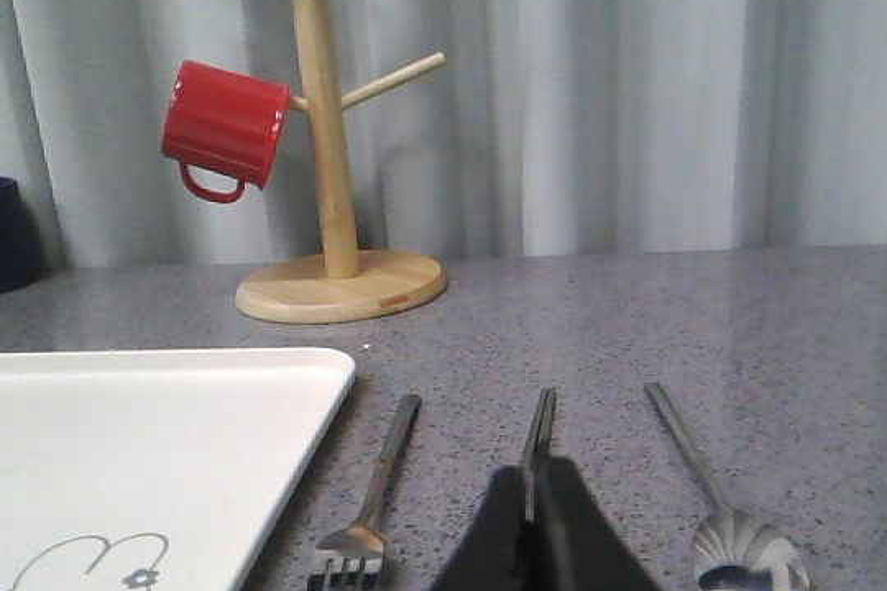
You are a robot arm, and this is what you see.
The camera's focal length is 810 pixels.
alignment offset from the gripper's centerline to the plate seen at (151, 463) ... left 0.17 m and down 0.12 m
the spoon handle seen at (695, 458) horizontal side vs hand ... right
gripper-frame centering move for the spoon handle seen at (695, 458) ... right 0.07 m and down 0.11 m
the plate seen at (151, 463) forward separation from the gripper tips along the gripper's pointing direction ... 0.21 m
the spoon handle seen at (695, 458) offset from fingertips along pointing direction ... 0.20 m
